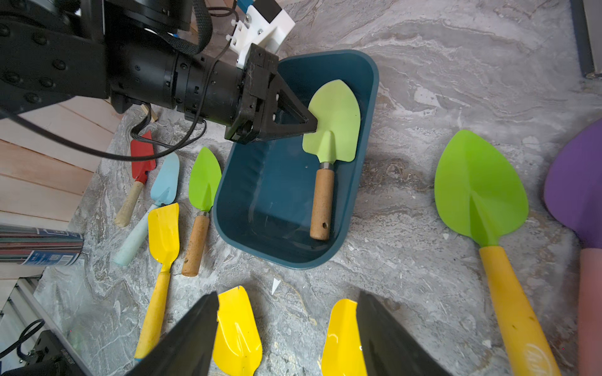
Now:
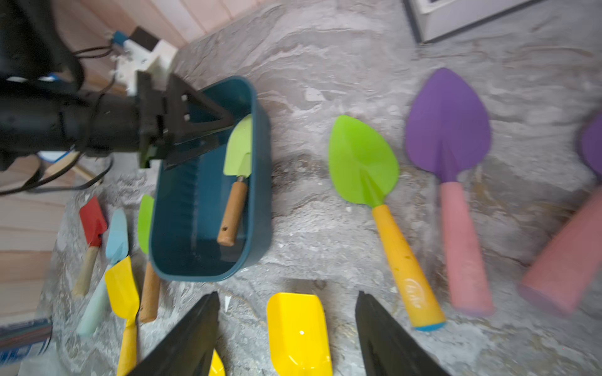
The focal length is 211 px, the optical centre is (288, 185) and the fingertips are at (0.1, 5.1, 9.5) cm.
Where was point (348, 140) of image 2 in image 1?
[467, 161]
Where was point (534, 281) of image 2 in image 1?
out of view
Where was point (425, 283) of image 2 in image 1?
[551, 356]
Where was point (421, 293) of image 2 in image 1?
[548, 367]
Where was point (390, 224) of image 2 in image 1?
[509, 272]
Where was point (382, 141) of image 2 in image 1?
[514, 176]
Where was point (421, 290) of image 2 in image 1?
[548, 363]
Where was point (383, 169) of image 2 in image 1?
[507, 207]
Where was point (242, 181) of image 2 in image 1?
[329, 169]
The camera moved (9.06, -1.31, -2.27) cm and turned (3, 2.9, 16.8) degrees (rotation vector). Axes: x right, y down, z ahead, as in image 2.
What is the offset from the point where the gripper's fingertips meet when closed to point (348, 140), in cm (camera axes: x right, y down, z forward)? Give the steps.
Match in image 1: (467, 161)
Lens distortion: small
Without the rotation = (467, 161) rotated by (-3, -2.9, -16.8) degrees = (436, 126)
Shift in x = 436 - 348 = 88 px
Pixels from centre = 436 - 288 = 148 px
Depth = (focal length · move right - pixels from centre · move ahead) / shift = (211 · 9.06 - 148 · (-2.27)) / 88 = (1911.66 - (-335.96)) / 88 = 2247.62 / 88 = 25.5 cm
Right of the camera ≈ 7.3 cm
Down from the camera ≈ -5.1 cm
Offset = (right, down, depth) - fingertips = (7.3, -5.1, 25.5) - (0.1, 5.1, 9.5) = (7.2, -10.2, 16.0) cm
Would closing now pinch that exact spot? no
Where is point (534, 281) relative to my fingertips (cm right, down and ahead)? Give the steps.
Match in image 1: out of view, so can't triangulate
Estimated depth ≈ 15.0 cm
Right of the camera ≈ 17.5 cm
Down from the camera ≈ 6.4 cm
Offset = (right, down, depth) - fingertips = (17.5, 6.4, 15.0) - (0.1, 5.1, 9.5) = (17.4, 1.3, 5.5) cm
Would closing now pinch that exact spot? no
